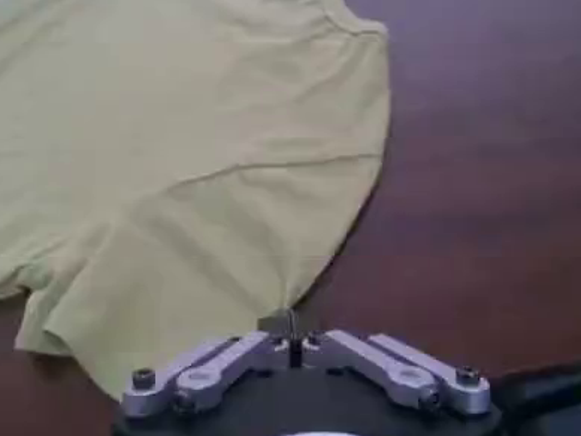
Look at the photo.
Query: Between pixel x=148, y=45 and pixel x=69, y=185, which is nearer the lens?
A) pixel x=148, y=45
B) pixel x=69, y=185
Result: B
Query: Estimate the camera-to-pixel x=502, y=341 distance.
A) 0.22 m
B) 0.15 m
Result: A
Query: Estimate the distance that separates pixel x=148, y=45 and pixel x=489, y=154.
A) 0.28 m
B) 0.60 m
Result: A
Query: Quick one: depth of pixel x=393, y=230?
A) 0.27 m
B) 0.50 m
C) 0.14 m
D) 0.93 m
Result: A
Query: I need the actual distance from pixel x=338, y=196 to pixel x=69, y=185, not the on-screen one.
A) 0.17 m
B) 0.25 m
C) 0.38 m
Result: A
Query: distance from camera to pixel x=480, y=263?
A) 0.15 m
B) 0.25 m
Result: B
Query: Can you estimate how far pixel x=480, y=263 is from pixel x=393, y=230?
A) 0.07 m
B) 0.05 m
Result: B
